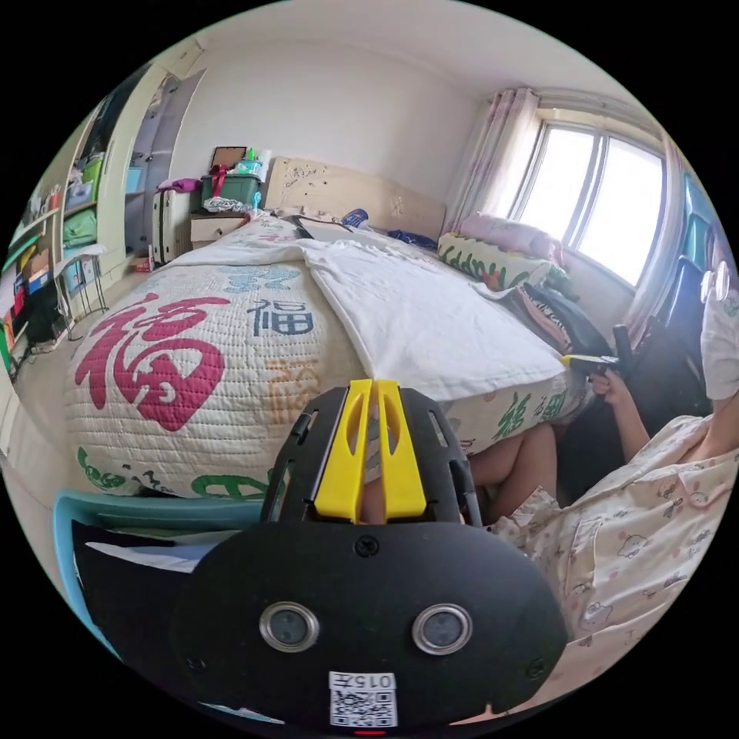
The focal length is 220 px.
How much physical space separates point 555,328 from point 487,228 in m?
1.22

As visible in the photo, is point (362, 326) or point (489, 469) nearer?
point (362, 326)

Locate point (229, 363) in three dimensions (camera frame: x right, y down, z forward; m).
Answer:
(-0.150, -0.012, 0.196)

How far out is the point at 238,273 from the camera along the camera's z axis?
0.35m

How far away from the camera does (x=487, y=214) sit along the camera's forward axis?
1342 millimetres

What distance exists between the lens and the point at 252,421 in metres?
0.20

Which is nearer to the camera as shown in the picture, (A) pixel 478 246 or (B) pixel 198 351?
(B) pixel 198 351

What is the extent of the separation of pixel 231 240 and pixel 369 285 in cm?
67.6

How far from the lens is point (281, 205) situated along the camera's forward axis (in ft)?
5.59

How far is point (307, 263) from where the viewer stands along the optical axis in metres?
0.44

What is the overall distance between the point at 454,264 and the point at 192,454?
1.79m

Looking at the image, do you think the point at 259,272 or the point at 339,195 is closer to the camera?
the point at 259,272

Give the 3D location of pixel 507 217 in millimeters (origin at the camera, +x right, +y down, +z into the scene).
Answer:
(1457, -1711, 1697)

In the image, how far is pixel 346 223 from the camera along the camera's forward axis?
6.516ft

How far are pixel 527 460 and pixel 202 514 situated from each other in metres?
0.81

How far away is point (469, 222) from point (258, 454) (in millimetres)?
2112

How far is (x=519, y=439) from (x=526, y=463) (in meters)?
0.08

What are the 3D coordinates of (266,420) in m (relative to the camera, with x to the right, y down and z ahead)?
(-0.110, 0.047, 0.204)

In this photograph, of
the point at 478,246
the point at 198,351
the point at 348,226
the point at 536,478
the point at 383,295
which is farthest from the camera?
the point at 348,226

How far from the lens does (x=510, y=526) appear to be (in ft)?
1.34

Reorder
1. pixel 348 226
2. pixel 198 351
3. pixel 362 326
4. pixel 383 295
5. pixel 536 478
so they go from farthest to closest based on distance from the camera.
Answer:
1. pixel 348 226
2. pixel 536 478
3. pixel 383 295
4. pixel 362 326
5. pixel 198 351

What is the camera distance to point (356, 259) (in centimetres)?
56.6

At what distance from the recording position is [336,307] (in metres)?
0.30
